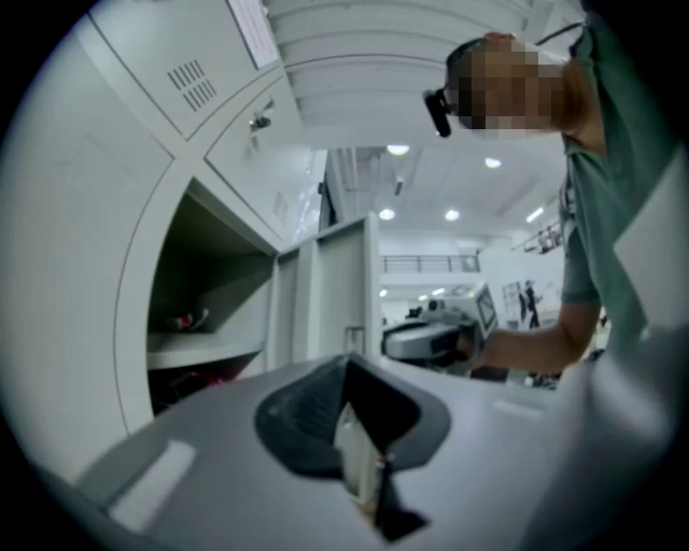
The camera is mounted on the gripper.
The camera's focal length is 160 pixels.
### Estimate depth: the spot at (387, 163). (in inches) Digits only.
153.7

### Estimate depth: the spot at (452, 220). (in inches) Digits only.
231.9

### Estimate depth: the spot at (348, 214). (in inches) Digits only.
227.1

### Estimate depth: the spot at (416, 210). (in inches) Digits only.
224.9

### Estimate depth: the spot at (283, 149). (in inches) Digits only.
13.1

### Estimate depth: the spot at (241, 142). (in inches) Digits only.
7.6

